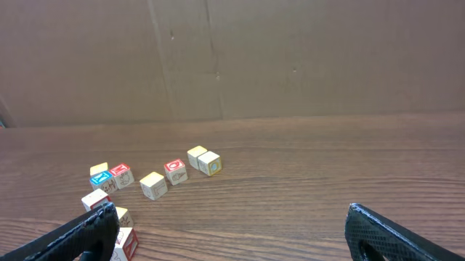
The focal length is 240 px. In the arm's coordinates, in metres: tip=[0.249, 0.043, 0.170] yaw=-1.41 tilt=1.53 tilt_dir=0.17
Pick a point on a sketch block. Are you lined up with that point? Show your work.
Sketch block: pixel (152, 182)
Going straight down, the gripper lands: below the picture
Offset right in the picture ≈ -0.149 m
Offset up in the picture ≈ 0.233 m
Picture right, in the arm's axes = (cos(yaw), sin(yaw)) = (cos(-1.41), sin(-1.41)) = (0.160, -0.987)
Picture up, in the arm's axes = (-sin(yaw), cos(yaw)) = (0.987, 0.160)
Move = offset right · picture right + offset up · picture up = -0.149 · (0.160, -0.987) + 0.233 · (0.987, 0.160) = (0.206, 0.184) m
Goal = tip + move = (0.249, 0.043) + (0.206, 0.184) = (0.455, 0.227) m
Distance to move = √(0.206² + 0.184²) = 0.276 m
Lined up (within 0.02 m)? 0.276 ≥ 0.02, so no
